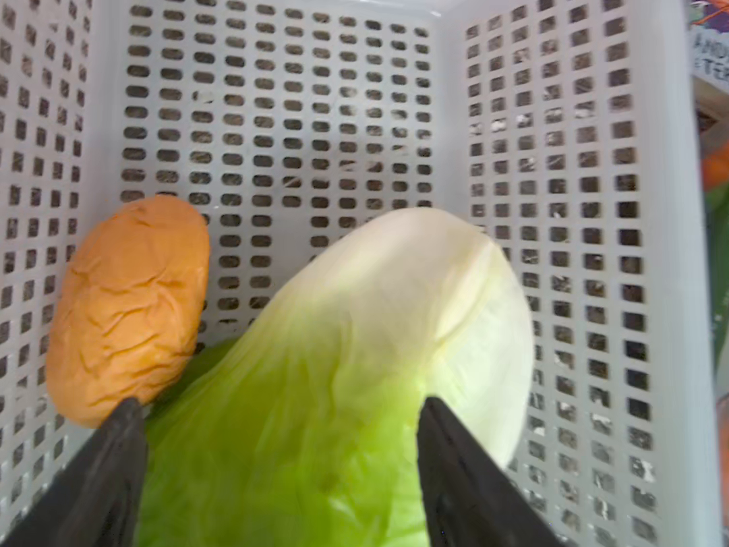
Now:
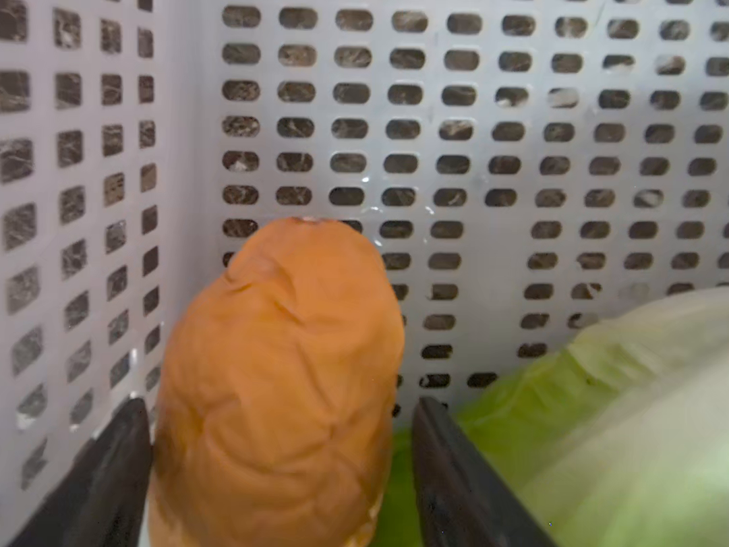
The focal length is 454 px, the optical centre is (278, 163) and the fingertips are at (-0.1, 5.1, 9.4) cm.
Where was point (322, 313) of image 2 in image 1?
[160, 222]
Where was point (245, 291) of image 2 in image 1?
[119, 216]
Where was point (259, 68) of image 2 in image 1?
[145, 141]
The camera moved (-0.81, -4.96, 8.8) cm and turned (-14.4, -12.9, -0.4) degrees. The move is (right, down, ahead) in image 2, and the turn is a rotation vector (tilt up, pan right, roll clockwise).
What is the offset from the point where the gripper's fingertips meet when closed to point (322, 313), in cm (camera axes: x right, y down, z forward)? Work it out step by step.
In image 1: (160, 222)
Lens distortion: small
With the camera's turn undone = (160, 222) rotated by (14.4, 12.9, 0.4) degrees = (265, 106)
Disparity in y = 106 − 313 = -207 px
Pixels from centre = 106 − 163 = -57 px
Depth = (focal length × move down − pixels from centre × move ahead) / disparity = (454 × (-4.96) − (-57) × 8.8) / (-207) = (-2251.84 − (-501.6)) / (-207) = -1750.24 / (-207) = 8.5 cm
Right of the camera ≈ 0.8 cm
Down from the camera ≈ 2.6 cm
From the fingertips = (right, down, depth) − fingertips = (0.8, 2.6, 8.5) − (-0.1, 5.1, 9.4) = (0.9, -2.5, -0.9) cm
Between the fingers? no
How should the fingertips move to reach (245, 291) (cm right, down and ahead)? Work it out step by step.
In image 1: (119, 216)
Lens distortion: small
With the camera's turn undone = (119, 216) rotated by (14.4, 12.9, 0.4) degrees = (227, 100)
Disparity in y = 100 − 291 = -191 px
Pixels from centre = 100 − 163 = -63 px
Depth = (focal length × move down − pixels from centre × move ahead) / disparity = (454 × (-4.96) − (-63) × 8.8) / (-191) = (-2251.84 − (-554.4)) / (-191) = -1697.44 / (-191) = 8.9 cm
Right of the camera ≈ -0.6 cm
Down from the camera ≈ 2.3 cm
From the fingertips = (right, down, depth) − fingertips = (-0.6, 2.3, 8.9) − (-0.1, 5.1, 9.4) = (-0.5, -2.8, -0.5) cm
Between the fingers? no
